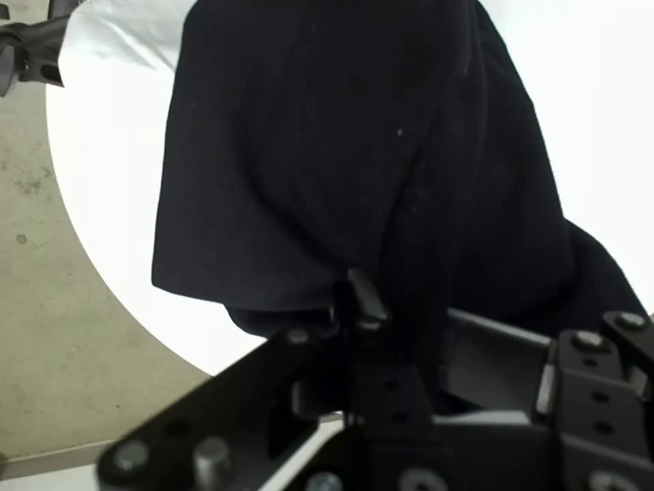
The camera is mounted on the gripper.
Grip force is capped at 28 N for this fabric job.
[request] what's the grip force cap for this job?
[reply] 28 N
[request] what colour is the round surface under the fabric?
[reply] white
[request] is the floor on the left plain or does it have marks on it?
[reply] some small dark spots
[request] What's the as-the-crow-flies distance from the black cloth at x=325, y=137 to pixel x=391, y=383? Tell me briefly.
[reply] Measured point to point, the black cloth at x=325, y=137 and pixel x=391, y=383 are 10.6 centimeters apart.
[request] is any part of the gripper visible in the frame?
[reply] Yes, it's along the bottom of the frame.
